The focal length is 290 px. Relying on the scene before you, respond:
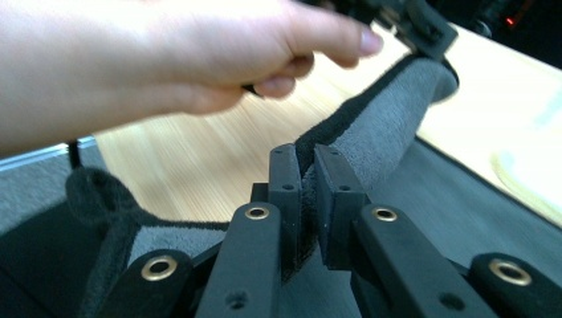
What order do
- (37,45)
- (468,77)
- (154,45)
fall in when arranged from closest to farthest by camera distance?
(37,45) < (154,45) < (468,77)

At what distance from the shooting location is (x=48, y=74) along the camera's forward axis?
114mm

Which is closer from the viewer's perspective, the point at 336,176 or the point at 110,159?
the point at 336,176

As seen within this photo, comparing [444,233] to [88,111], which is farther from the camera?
[444,233]

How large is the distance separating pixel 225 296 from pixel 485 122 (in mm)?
364

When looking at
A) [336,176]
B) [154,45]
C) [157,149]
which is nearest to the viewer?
[336,176]

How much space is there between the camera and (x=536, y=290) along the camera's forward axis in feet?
0.163

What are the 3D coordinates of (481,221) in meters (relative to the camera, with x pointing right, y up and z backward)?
(0.156, -0.049, -0.222)

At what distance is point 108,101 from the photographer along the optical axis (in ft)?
0.440

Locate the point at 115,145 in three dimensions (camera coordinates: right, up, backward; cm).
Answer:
(-14.1, 1.2, -24.6)

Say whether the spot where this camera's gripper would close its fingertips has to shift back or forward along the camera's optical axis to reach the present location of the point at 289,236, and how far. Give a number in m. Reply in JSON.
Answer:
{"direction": "back", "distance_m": 0.033}

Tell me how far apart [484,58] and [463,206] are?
31.3 cm

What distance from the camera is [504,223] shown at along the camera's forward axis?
0.223m

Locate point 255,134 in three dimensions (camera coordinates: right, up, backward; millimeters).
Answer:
(-24, 23, -269)

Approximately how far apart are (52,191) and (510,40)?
2254 mm

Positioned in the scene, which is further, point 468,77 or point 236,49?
point 468,77

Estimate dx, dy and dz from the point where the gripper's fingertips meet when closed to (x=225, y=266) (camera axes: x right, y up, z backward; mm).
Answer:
(-19, -13, 60)

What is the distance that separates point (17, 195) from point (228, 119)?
932 millimetres

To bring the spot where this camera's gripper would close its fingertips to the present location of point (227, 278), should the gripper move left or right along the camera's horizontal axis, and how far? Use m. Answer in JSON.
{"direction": "left", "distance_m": 0.018}

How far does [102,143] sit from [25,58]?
0.152 meters

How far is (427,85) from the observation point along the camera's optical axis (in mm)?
184

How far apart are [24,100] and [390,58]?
15.70 inches

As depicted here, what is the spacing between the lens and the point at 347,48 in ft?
0.569

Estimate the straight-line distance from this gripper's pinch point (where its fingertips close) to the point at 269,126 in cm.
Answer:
17.0

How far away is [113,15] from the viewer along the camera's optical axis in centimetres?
12.1

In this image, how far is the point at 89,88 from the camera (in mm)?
126

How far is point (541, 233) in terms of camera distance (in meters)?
0.219
